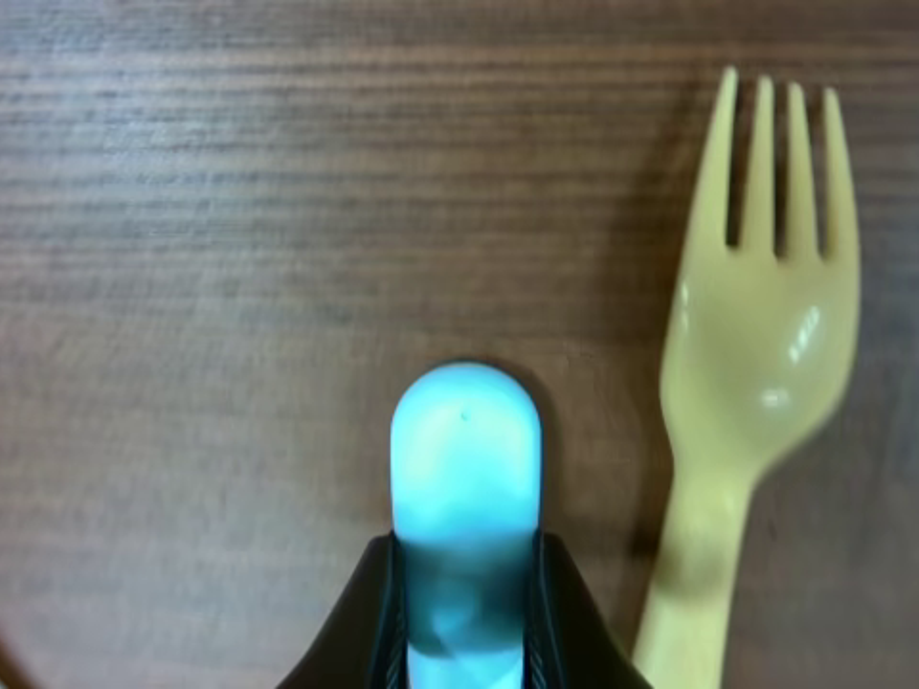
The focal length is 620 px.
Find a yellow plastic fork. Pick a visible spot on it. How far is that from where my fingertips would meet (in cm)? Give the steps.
Where the fingertips would meet: at (464, 565), depth ≈ 9.5 cm
Yellow plastic fork: at (762, 328), depth ≈ 8.4 cm
Forward = object depth − fingertip depth = 8.4 − 9.5 = -1.1 cm
Right of the fingertips ≈ 4.1 cm
Down from the fingertips ≈ -3.6 cm
Straight-line distance = √(forward² + right² + down²) = √((-1.1)² + 4.1² + (-3.6)²) = 5.6 cm
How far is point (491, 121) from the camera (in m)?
0.09
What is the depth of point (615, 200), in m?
0.09
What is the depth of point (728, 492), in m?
0.09
